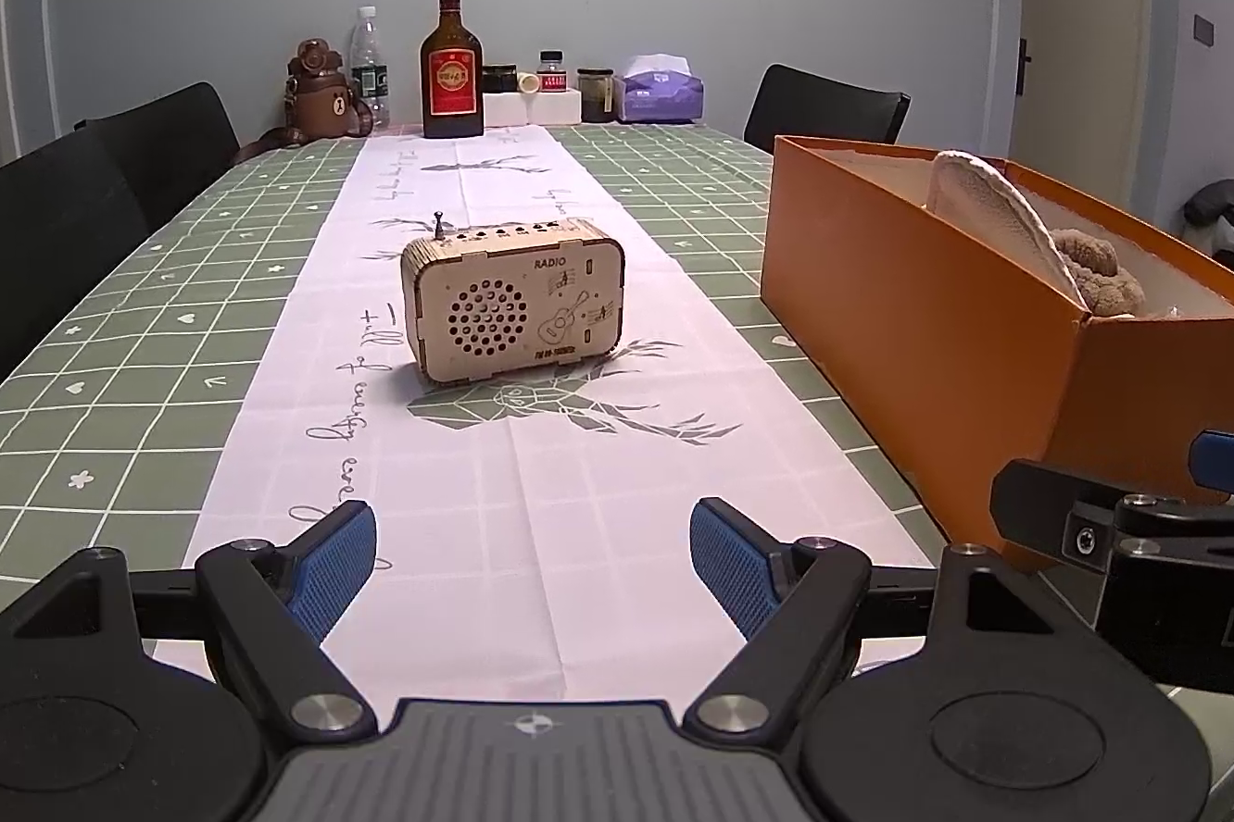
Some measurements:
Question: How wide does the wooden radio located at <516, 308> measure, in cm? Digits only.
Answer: 7.9

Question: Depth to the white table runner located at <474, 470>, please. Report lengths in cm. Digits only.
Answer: 30.4

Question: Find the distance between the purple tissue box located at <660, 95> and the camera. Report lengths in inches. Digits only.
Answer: 45.4

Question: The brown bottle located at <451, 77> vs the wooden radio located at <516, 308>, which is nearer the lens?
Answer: wooden radio

